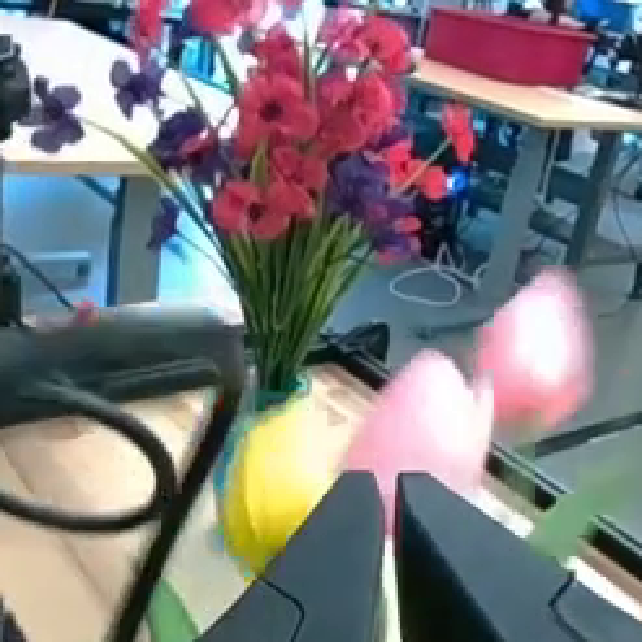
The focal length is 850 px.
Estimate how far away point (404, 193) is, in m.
0.448
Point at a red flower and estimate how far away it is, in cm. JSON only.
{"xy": [256, 211], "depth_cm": 38.9}
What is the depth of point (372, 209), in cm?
42.7
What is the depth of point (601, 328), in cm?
346.9
